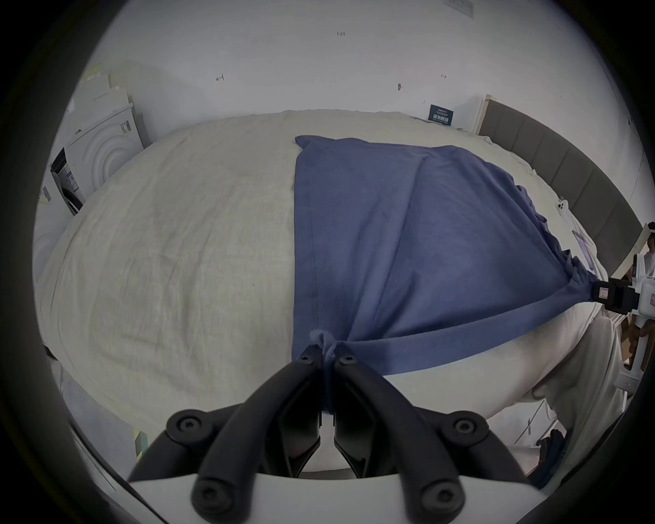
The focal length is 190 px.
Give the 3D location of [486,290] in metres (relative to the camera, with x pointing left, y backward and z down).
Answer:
(-0.176, -0.167, 0.031)

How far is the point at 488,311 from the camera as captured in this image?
152 mm

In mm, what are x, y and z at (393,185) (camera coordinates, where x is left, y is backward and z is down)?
(-96, -263, -114)

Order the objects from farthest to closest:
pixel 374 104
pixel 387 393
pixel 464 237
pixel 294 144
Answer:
pixel 374 104, pixel 294 144, pixel 464 237, pixel 387 393

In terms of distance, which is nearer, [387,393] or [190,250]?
[387,393]

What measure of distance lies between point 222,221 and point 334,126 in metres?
0.47

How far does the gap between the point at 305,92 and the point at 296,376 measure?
1.17 meters

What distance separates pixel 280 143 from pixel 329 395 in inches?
18.06

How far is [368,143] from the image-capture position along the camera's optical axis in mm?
364

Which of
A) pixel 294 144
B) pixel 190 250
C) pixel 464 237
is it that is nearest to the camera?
pixel 190 250

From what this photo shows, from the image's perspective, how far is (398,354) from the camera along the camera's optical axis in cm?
11.9

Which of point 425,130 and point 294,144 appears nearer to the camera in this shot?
point 294,144

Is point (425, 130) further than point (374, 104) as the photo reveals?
No

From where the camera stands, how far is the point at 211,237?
20.3cm

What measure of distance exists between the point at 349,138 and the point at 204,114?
103.1 centimetres

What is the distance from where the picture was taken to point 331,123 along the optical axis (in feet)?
1.68

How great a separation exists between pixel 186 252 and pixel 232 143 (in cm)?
38.1

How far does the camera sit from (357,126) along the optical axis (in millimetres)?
505

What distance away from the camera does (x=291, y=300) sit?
6.39 inches

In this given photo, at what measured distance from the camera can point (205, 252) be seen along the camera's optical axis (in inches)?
7.44

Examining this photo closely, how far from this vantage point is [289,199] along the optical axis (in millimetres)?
247

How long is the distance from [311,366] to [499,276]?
244 millimetres

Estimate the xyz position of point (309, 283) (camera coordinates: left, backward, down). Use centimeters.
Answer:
(1.6, -17.0, 1.8)
